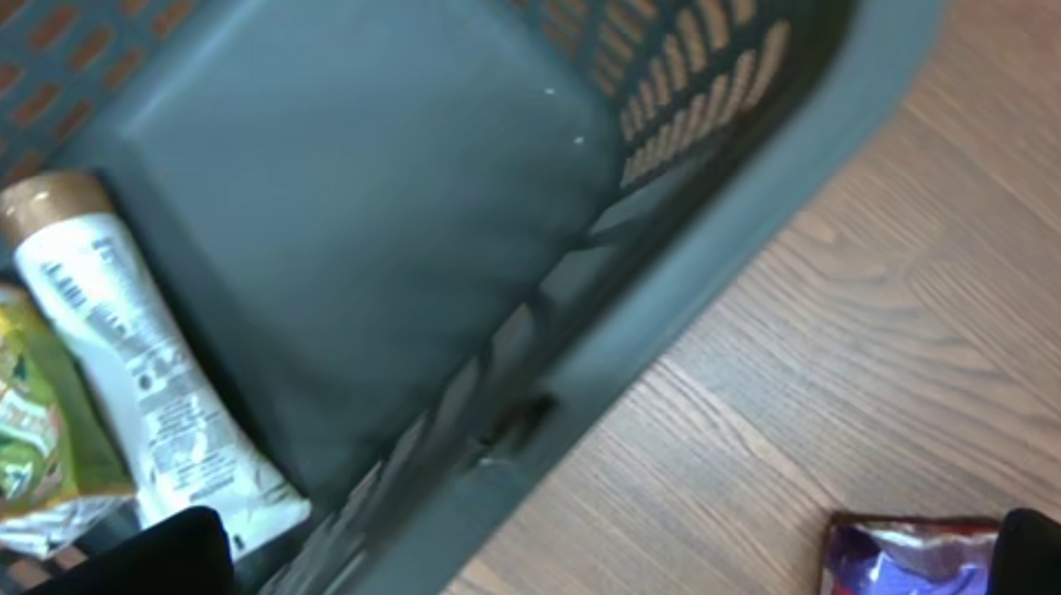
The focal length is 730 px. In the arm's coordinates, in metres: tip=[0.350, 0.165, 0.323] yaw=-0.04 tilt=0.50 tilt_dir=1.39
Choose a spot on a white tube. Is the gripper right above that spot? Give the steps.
White tube: pixel (190, 455)
Where the gripper would land: (572, 471)
Offset right in the image ≈ -0.174 m
Offset up in the image ≈ -0.037 m (measured parallel to the ground, though from here the point appears above the landing spot)
Image right, in the arm's axes = (cos(yaw), sin(yaw)) = (cos(-0.04), sin(-0.04)) = (0.999, -0.040)
Image up, in the arm's axes = (-sin(yaw), cos(yaw)) = (0.040, 0.999)
Move = offset right × image right + offset up × image up = -0.174 × (0.999, -0.040) + (-0.037) × (0.040, 0.999) = (-0.175, -0.030) m
Target = tip + move = (0.350, 0.165) + (-0.175, -0.030) = (0.175, 0.135) m
Length of the move = √((-0.175)² + (-0.030)²) = 0.178 m
Lined up (within 0.02 m)? 0.178 ≥ 0.02, so no
